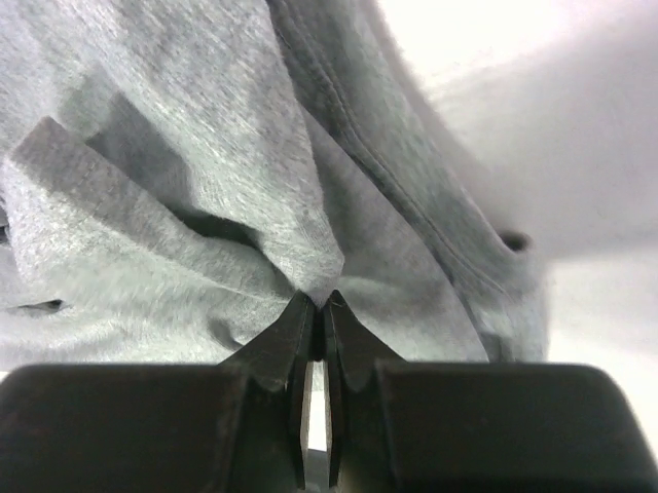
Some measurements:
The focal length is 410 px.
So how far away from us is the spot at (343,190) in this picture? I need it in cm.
12.7 centimetres
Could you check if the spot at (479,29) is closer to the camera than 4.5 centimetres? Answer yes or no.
no
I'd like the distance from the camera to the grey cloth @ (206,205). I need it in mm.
136 millimetres
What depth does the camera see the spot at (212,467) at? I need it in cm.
3.0 centimetres
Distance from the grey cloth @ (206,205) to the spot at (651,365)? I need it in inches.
6.5 inches
